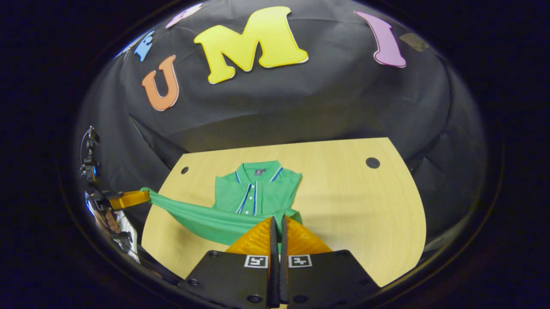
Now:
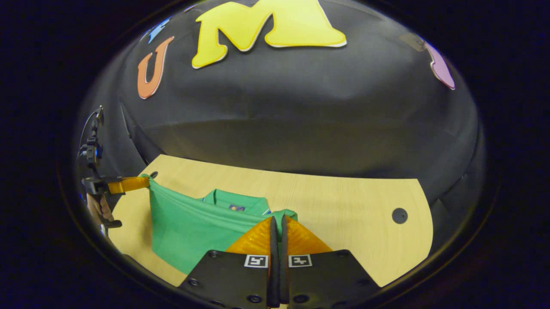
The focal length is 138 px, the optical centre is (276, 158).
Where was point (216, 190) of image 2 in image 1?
[243, 163]
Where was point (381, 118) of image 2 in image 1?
[339, 99]
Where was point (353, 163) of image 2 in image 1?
[330, 131]
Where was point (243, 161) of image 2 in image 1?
[257, 141]
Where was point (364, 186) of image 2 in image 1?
[342, 145]
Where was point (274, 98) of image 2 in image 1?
[272, 99]
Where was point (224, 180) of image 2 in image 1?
[246, 157]
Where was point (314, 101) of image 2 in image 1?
[295, 97]
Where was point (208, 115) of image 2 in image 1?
[229, 114]
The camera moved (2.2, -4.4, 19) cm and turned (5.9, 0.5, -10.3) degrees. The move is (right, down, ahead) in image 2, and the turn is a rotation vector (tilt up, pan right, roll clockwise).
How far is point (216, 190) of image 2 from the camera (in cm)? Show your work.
In image 1: (243, 163)
Lens distortion: too large to triangulate
Depth ≈ 33.5 cm
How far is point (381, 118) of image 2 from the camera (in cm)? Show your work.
In image 1: (339, 99)
Lens distortion: too large to triangulate
Depth ≈ 21.0 cm
